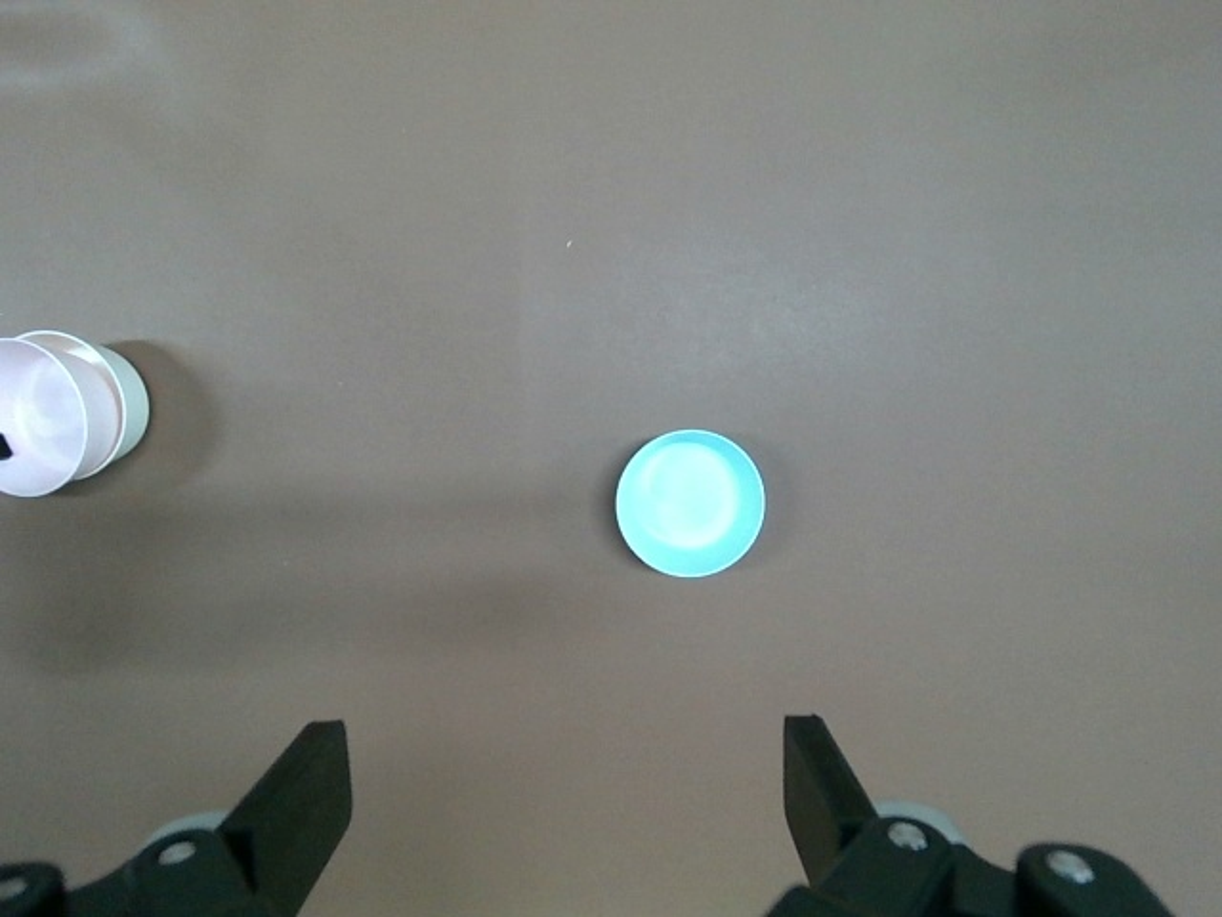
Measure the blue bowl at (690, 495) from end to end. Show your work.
Actual span ~ 12.2 cm
Edges: (617, 503), (764, 503)
Span in the image = 764 - 617 = 147 px
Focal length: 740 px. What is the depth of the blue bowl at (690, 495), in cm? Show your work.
Depth = focal length * actual span / span in the image = 740 * 12.2 / 147 = 61.4 cm
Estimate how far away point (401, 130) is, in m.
0.610
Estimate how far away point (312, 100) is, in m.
0.608
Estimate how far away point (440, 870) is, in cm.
67.6
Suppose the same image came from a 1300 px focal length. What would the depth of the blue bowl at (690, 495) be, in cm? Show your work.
Depth = focal length * actual span / span in the image = 1300 * 12.2 / 147 = 107.9 cm
